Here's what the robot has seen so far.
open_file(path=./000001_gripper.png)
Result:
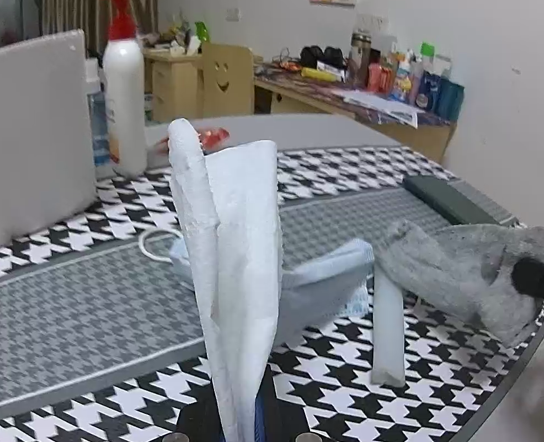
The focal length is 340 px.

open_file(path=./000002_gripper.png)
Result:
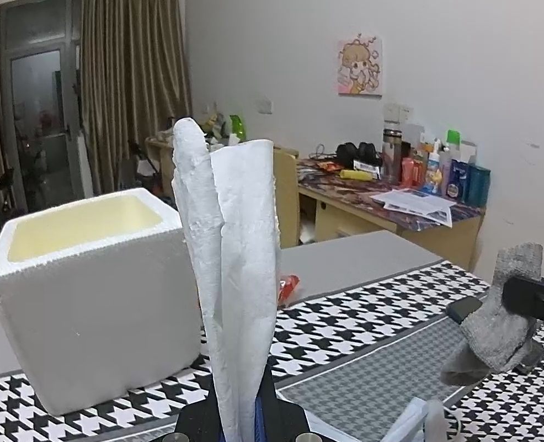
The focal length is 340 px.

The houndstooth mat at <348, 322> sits 414 millimeters from the camera.
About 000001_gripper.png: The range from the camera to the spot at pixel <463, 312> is 180 millimeters.
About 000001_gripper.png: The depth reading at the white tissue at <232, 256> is 101 millimeters.
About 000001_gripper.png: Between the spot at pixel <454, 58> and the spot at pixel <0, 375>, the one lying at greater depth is the spot at pixel <454, 58>.
